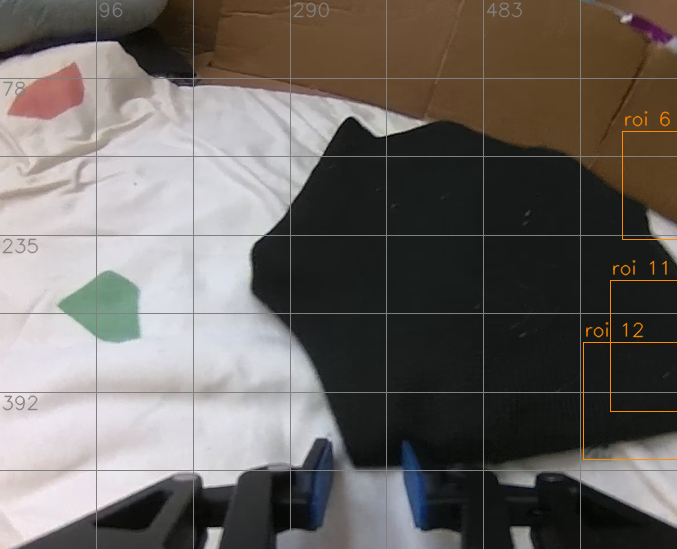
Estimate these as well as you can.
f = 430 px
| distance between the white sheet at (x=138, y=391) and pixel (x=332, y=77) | 45.4 cm |
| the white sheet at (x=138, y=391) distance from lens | 15.8 cm |
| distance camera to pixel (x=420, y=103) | 48.3 cm |
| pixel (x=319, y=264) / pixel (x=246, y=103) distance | 24.9 cm |
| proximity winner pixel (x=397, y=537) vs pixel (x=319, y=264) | Pixel (x=397, y=537) |
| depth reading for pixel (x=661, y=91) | 34.1 cm |
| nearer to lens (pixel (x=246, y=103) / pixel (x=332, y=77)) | Pixel (x=246, y=103) |
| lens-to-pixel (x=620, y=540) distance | 5.1 cm |
